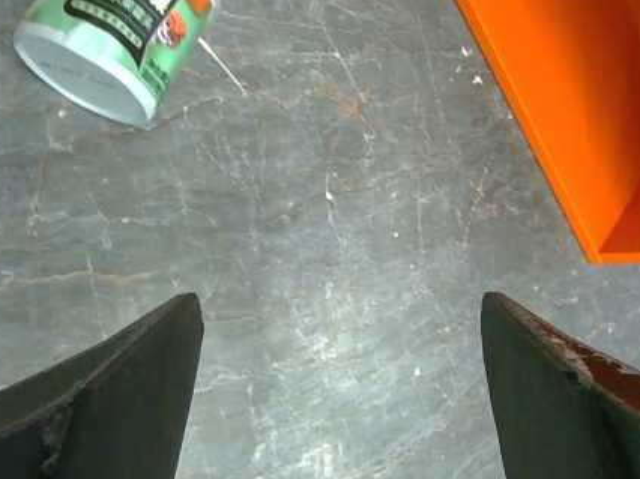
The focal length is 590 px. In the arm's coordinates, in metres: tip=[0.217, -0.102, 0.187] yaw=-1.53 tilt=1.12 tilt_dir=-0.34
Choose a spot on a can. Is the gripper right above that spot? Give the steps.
Can: at (108, 32)
Where the gripper would land: (125, 297)
Error right in the picture ~ -0.030 m
Error up in the picture ~ 0.106 m
Picture right, in the arm's axes = (cos(yaw), sin(yaw)) = (cos(-1.53), sin(-1.53)) = (0.041, -0.999)
Picture up, in the arm's axes = (-sin(yaw), cos(yaw)) = (0.999, 0.041)
Move = error right * picture right + error up * picture up = -0.030 * (0.041, -0.999) + 0.106 * (0.999, 0.041) = (0.105, 0.034) m
Goal = tip + move = (0.217, -0.102) + (0.105, 0.034) = (0.322, -0.068) m
Distance to move = sqrt(0.105**2 + 0.034**2) = 0.110 m
Lined up (within 0.02 m)? 0.110 >= 0.02, so no
